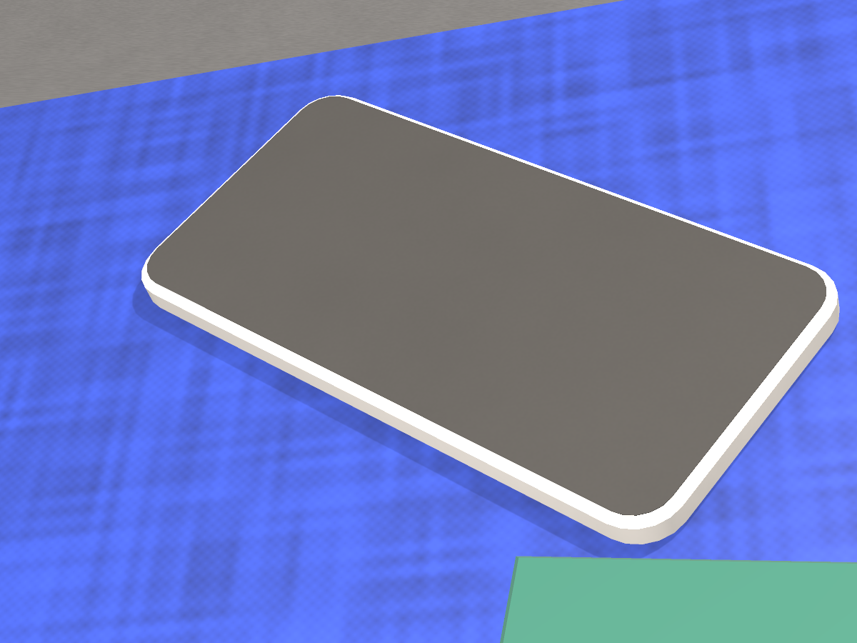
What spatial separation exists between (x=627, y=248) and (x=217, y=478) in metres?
0.100

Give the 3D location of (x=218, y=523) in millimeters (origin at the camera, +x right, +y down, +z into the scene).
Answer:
(-44, 42, 351)

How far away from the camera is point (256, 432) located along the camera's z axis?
366 mm

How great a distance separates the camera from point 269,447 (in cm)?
36.2

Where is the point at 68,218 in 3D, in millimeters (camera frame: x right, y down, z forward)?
(-92, -26, 431)

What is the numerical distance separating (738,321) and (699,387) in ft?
0.059

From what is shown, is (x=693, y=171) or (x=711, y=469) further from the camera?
(x=693, y=171)

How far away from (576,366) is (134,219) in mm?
136

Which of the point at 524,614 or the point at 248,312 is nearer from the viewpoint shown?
the point at 524,614

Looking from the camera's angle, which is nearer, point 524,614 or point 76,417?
point 524,614

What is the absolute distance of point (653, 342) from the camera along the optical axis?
1.125 feet

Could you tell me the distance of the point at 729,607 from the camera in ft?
0.929

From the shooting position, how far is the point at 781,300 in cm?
34.2

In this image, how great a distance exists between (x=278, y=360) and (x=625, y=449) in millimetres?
86

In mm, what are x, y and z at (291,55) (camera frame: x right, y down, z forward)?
(-157, -305, 1939)

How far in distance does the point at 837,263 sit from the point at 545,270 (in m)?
0.061

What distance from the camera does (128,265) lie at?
0.413 metres

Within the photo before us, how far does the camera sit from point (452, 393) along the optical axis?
1.140ft

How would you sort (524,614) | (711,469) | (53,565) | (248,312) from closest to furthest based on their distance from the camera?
(524,614) → (711,469) → (53,565) → (248,312)

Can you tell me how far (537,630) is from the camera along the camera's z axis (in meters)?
0.290

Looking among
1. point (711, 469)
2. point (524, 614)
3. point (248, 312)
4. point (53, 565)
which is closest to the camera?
point (524, 614)

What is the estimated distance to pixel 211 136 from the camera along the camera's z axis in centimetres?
43.9

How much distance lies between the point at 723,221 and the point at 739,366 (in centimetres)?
5.0
